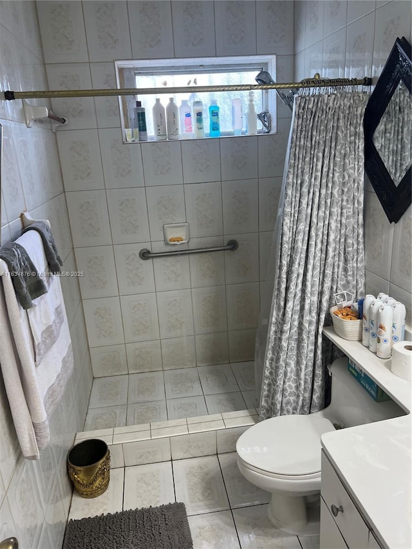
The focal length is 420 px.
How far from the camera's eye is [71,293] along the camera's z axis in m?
2.52

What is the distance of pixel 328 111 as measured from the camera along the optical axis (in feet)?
5.90

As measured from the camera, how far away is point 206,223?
9.20 feet

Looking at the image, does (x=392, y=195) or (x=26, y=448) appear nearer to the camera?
(x=26, y=448)

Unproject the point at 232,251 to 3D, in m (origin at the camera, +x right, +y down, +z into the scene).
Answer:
(0.18, -0.16, 2.88)

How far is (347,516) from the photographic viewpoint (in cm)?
116

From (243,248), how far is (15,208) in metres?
1.61

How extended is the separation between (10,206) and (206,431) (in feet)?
4.86

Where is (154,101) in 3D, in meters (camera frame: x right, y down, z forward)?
(-0.32, -1.08, 2.65)

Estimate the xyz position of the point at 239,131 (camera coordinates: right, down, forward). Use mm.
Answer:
(211, -909, 2693)

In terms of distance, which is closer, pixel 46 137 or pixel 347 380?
pixel 347 380

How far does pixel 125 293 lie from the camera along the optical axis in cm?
286

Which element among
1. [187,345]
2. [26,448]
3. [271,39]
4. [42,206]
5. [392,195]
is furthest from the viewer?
[187,345]

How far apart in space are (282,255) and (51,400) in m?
1.12

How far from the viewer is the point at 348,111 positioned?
179 centimetres

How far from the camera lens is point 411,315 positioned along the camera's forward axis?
1.63m

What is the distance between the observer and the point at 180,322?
2.98 m

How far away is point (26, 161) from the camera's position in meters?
1.87

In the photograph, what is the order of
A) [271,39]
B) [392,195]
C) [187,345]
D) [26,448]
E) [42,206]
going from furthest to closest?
[187,345] → [271,39] → [42,206] → [392,195] → [26,448]

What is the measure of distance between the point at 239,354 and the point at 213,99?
1.75 m

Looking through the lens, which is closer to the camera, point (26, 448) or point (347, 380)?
point (26, 448)

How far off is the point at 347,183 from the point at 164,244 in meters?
1.33

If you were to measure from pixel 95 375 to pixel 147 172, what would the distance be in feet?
4.75
